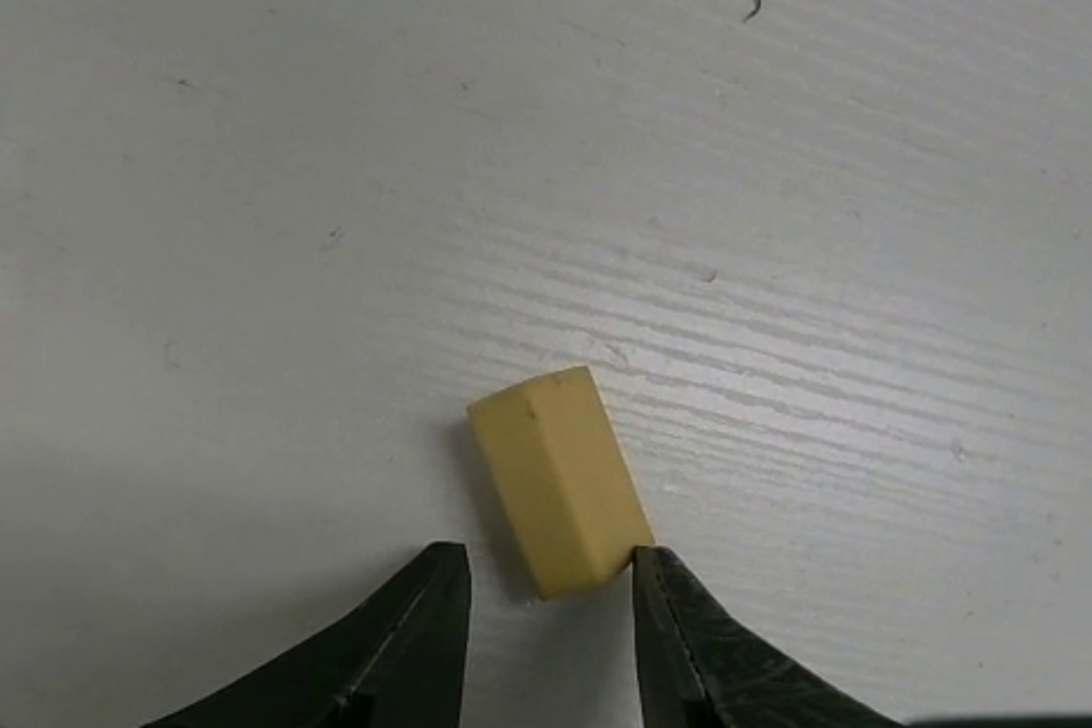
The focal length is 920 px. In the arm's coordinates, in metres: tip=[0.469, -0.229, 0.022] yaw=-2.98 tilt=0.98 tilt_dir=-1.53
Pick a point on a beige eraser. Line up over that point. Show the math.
Beige eraser: pixel (547, 439)
Spot straight below the gripper: (547, 562)
Gap right in the picture ≈ -0.002 m
Gap up in the picture ≈ 0.019 m
Picture right, in the arm's axes = (cos(yaw), sin(yaw)) = (cos(-2.98), sin(-2.98)) = (-0.987, -0.161)
Picture up, in the arm's axes = (-sin(yaw), cos(yaw)) = (0.161, -0.987)
Move = gap right × picture right + gap up × picture up = -0.002 × (-0.987, -0.161) + 0.019 × (0.161, -0.987) = (0.005, -0.018) m
Target = tip + move = (0.469, -0.229) + (0.005, -0.018) = (0.474, -0.247) m
Length of the move = √(0.005² + (-0.018)²) = 0.019 m
Lined up to begin with (within 0.02 m)? 0.019 < 0.02, so yes
